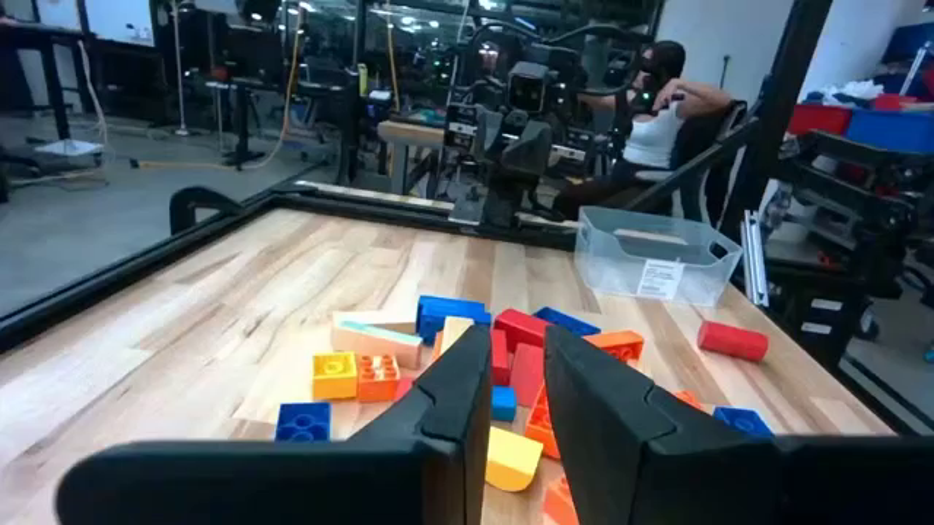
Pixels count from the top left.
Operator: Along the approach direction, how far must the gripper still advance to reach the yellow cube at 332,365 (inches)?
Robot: 7.6 in
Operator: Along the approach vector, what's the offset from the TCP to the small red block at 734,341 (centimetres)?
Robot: 30.1 cm
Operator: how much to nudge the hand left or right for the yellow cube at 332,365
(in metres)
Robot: 0.109 m left
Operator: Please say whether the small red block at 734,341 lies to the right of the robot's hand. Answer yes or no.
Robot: yes
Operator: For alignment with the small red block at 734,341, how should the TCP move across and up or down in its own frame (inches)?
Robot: 9.5 in right, 6.5 in down
